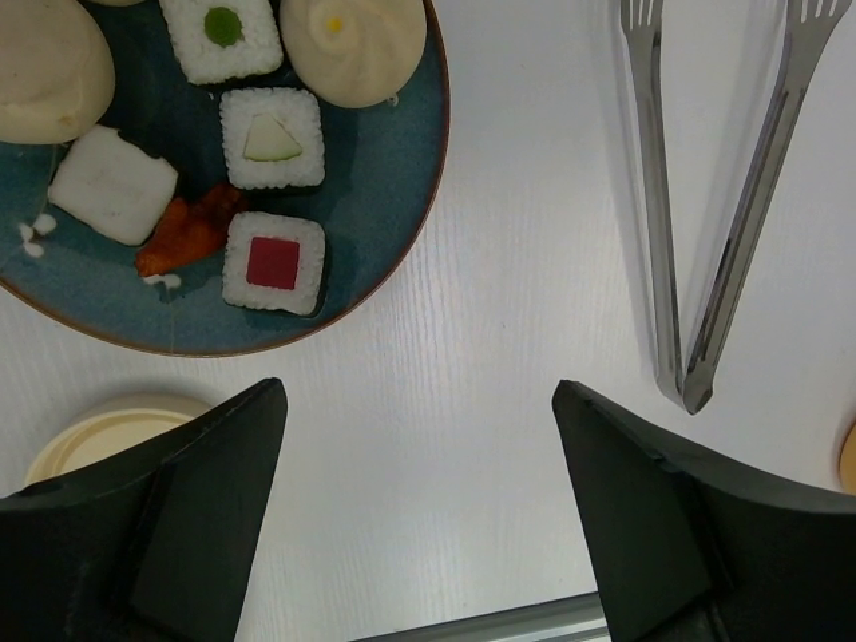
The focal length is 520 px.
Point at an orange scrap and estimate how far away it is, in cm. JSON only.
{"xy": [187, 230], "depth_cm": 21.5}
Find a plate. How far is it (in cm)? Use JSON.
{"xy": [381, 161], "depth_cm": 23.9}
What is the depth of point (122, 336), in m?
0.229
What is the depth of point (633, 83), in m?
0.271
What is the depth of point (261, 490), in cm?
12.8
